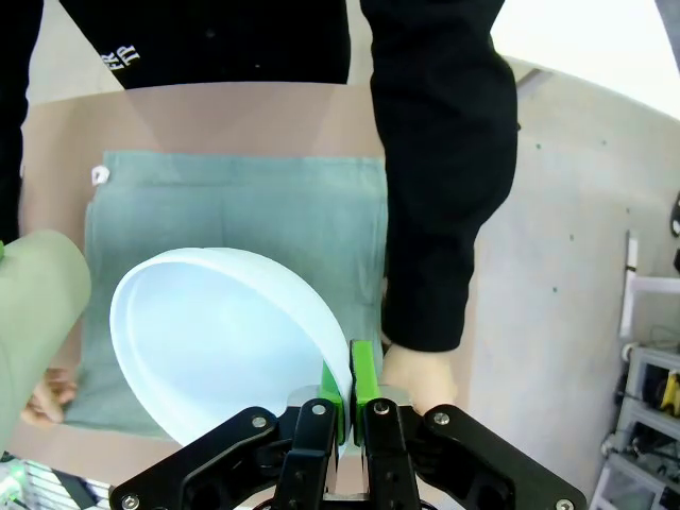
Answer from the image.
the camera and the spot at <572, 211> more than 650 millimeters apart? yes
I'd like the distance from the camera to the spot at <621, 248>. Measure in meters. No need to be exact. Its depth is about 1.49 meters.
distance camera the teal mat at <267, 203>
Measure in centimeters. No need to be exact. Roughly 46 centimeters from the viewpoint.
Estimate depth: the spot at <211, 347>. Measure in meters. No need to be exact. About 0.17 meters from the camera.
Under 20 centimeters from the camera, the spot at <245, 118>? no
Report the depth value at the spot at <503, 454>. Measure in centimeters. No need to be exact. Roughly 8 centimeters from the viewpoint.
